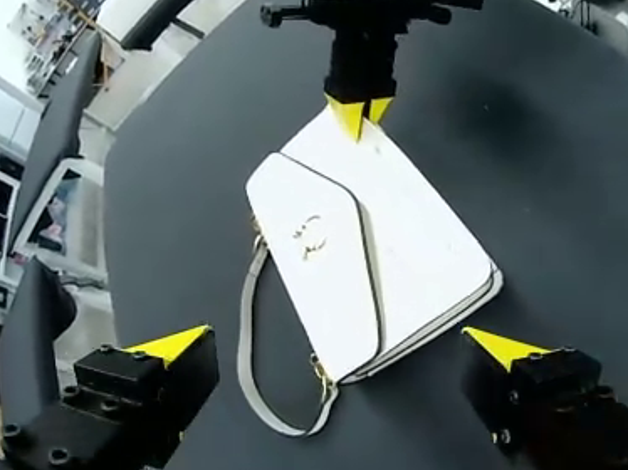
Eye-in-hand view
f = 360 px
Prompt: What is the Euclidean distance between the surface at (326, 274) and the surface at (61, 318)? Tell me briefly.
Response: 110.5 cm

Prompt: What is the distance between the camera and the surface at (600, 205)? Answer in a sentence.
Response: The depth is 20.1 cm.

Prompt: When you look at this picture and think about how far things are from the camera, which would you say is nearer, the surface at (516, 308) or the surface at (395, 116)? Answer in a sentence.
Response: I'd say the surface at (516, 308).

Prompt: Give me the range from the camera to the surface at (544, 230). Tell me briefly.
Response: Maybe 22.2 cm.

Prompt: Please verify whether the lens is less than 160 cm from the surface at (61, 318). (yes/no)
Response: Yes

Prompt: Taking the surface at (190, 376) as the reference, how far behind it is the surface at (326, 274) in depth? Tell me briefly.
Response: Looks like 14.8 cm.

